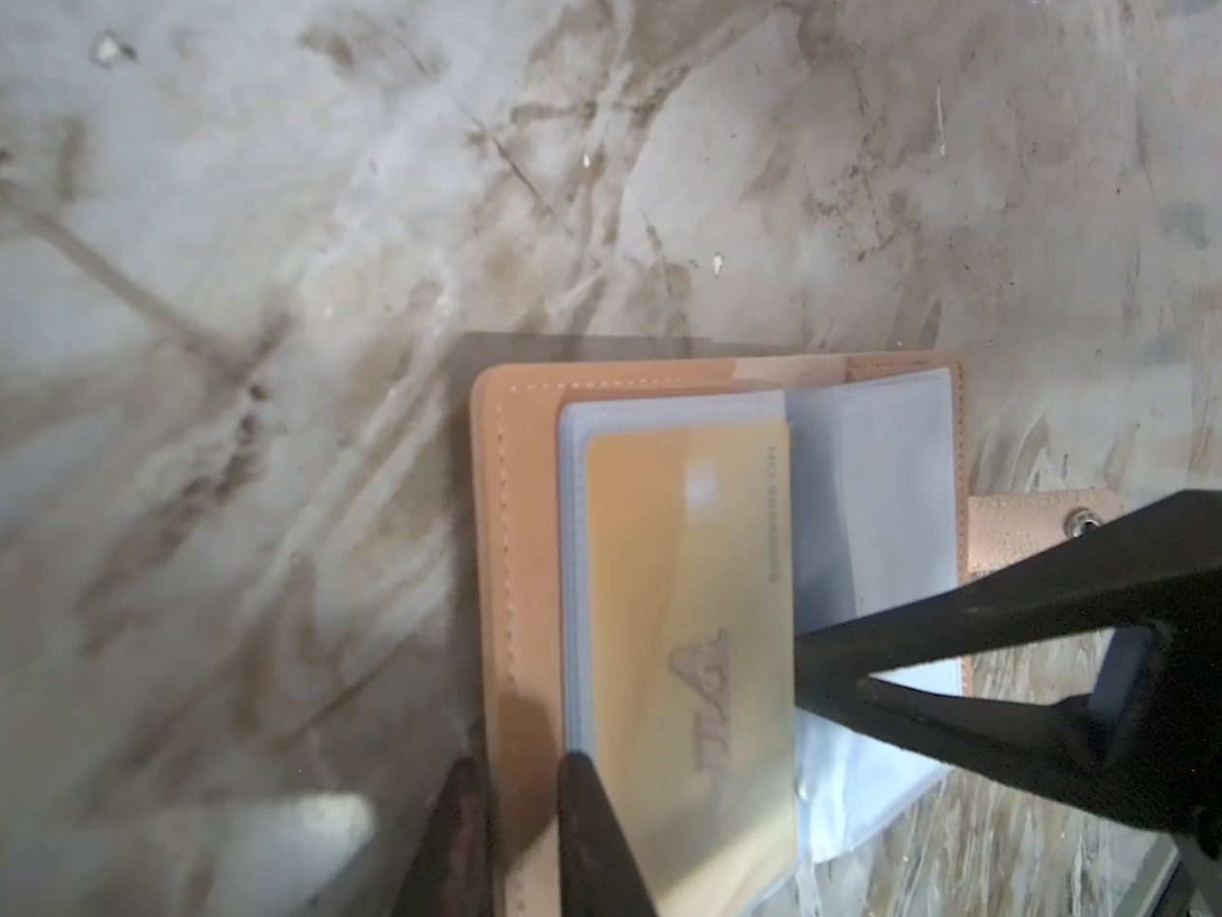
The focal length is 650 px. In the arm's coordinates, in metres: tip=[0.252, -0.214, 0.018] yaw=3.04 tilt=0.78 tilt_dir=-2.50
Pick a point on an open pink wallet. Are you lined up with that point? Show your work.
Open pink wallet: pixel (515, 584)
Going straight down, the gripper lands at: (522, 790)
Error right in the picture ≈ -0.003 m
Error up in the picture ≈ 0.028 m
Picture right, in the arm's axes = (cos(yaw), sin(yaw)) = (cos(3.04), sin(3.04)) = (-0.995, 0.101)
Picture up, in the arm's axes = (-sin(yaw), cos(yaw)) = (-0.101, -0.995)
Move = error right · picture right + error up · picture up = -0.003 · (-0.995, 0.101) + 0.028 · (-0.101, -0.995) = (0.000, -0.028) m
Target = tip + move = (0.252, -0.214) + (0.000, -0.028) = (0.252, -0.242) m
Distance to move = √(0.000² + (-0.028)²) = 0.028 m
Lined up (within 0.02 m)? 0.028 ≥ 0.02, so no
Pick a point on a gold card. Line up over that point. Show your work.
Gold card: pixel (683, 623)
Going straight down, the gripper lands at: (522, 790)
Error right in the picture ≈ 0.029 m
Error up in the picture ≈ 0.019 m
Picture right, in the arm's axes = (cos(yaw), sin(yaw)) = (cos(3.04), sin(3.04)) = (-0.995, 0.101)
Picture up, in the arm's axes = (-sin(yaw), cos(yaw)) = (-0.101, -0.995)
Move = error right · picture right + error up · picture up = 0.029 · (-0.995, 0.101) + 0.019 · (-0.101, -0.995) = (-0.031, -0.016) m
Target = tip + move = (0.252, -0.214) + (-0.031, -0.016) = (0.221, -0.230) m
Distance to move = √((-0.031)² + (-0.016)²) = 0.035 m
Lined up to begin with (within 0.02 m)? 0.035 ≥ 0.02, so no
